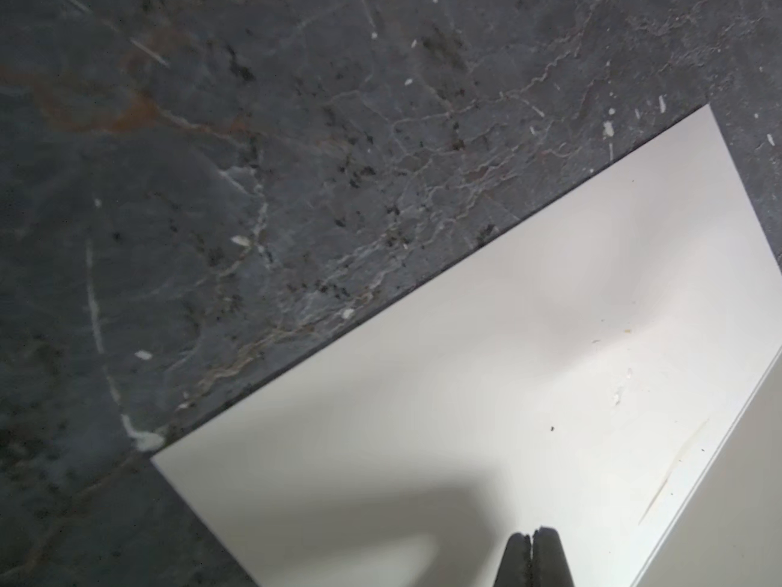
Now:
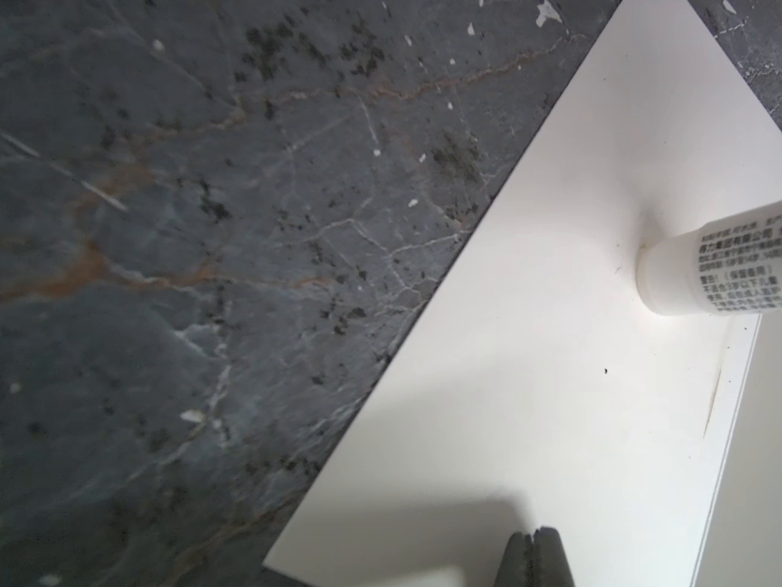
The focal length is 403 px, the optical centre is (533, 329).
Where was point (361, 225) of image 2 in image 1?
[365, 96]
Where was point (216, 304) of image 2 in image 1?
[250, 151]
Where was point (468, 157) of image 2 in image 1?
[454, 47]
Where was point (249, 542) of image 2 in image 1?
[294, 345]
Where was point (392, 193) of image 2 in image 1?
[390, 72]
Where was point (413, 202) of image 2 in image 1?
[409, 82]
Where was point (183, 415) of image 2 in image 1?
[233, 239]
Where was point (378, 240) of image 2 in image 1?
[381, 111]
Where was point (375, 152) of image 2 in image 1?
[373, 35]
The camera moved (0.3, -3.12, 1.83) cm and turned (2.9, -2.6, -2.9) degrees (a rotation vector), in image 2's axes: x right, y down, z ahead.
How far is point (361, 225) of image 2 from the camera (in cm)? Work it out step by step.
In image 1: (365, 96)
Lens distortion: small, but non-square pixels can throw off triangulation
Estimated depth ≈ 9.2 cm
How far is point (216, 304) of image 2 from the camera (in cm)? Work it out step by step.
In image 1: (250, 151)
Lens distortion: small, but non-square pixels can throw off triangulation
Estimated depth ≈ 7.7 cm
